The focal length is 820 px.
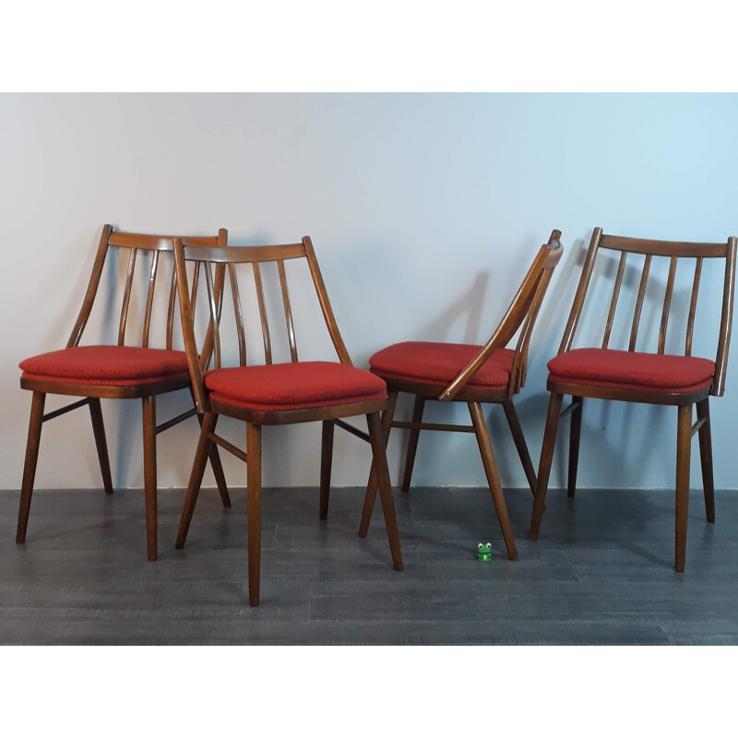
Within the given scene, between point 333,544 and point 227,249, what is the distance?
34.8 inches

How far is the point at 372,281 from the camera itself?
2.76 meters

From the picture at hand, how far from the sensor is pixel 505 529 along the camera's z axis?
2273mm

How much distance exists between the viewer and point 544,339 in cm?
282

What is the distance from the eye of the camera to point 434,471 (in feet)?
9.43

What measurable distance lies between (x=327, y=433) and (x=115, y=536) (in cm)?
69

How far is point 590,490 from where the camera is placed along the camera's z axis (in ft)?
9.41

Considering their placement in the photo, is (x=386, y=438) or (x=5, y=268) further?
(x=5, y=268)

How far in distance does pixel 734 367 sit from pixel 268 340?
162cm

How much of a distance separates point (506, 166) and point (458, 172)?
0.53ft

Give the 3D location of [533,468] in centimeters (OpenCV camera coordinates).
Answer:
(56, 33, 278)

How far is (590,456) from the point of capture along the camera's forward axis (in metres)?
2.87

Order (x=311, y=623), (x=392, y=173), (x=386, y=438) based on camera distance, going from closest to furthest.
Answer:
1. (x=311, y=623)
2. (x=386, y=438)
3. (x=392, y=173)

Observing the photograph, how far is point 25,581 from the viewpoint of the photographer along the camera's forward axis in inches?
83.0

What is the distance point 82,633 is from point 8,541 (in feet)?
2.22

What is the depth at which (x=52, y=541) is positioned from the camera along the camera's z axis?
2.37 meters

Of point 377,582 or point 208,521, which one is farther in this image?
point 208,521

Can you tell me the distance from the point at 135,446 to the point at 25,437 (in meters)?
0.37

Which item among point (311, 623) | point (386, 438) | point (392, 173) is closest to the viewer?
point (311, 623)

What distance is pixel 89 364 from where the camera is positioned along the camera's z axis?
2219 millimetres

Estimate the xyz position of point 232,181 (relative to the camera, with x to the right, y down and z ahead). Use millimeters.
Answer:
(-443, -612, 2682)

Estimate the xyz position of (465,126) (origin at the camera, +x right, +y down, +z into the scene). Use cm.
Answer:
(31, -79, 268)

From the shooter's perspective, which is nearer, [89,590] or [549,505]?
[89,590]
